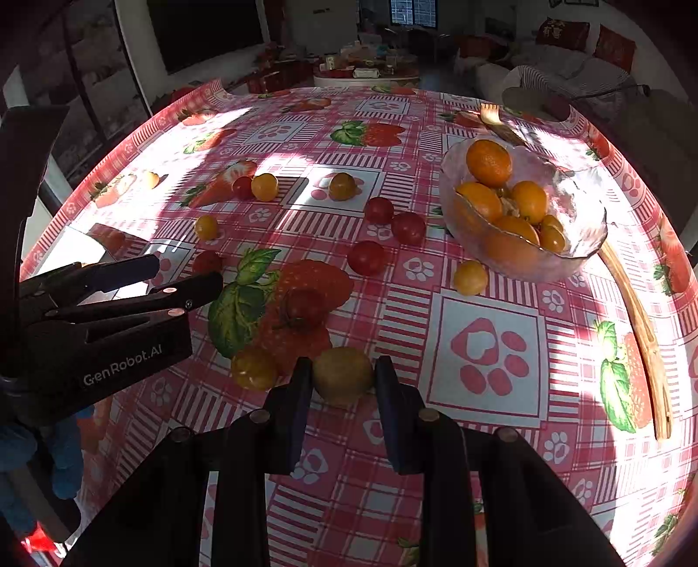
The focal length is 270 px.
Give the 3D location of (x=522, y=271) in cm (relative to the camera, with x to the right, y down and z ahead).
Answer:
(9.8, -1.5, 12.2)

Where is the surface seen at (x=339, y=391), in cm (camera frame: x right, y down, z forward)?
(-0.1, 3.7, 10.2)

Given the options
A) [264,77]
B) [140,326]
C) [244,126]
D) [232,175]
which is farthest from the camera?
[264,77]

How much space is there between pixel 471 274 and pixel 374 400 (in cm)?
8.3

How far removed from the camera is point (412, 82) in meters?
1.266

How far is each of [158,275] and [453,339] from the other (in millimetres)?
214

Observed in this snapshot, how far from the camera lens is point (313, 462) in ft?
0.347

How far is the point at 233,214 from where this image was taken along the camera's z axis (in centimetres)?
20.7

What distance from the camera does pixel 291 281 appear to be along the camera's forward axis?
162 millimetres

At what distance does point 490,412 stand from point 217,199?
26.7 cm

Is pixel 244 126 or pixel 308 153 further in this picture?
pixel 244 126

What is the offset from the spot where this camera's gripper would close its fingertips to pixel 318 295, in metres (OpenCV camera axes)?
(-0.013, -0.037, 0.009)

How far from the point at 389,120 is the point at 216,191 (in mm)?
237

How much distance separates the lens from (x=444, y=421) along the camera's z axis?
0.069 m

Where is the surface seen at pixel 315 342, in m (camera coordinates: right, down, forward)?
(-0.014, 0.023, 0.139)

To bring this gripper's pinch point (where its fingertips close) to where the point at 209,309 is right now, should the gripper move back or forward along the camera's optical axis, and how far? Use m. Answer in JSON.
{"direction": "forward", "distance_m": 0.026}

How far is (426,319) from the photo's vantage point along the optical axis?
0.459 ft

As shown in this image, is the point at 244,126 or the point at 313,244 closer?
the point at 313,244

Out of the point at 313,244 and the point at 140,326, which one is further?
the point at 313,244

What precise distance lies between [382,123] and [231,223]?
233 mm

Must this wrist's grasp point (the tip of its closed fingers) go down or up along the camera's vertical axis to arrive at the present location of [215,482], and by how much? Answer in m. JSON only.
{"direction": "down", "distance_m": 0.055}

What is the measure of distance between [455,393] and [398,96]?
465 millimetres

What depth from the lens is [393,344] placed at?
0.134 meters

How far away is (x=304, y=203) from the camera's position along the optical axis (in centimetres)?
20.4

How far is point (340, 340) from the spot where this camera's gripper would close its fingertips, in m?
0.017

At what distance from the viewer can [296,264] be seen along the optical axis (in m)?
0.169

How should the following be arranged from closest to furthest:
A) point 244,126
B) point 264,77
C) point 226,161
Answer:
point 226,161, point 244,126, point 264,77
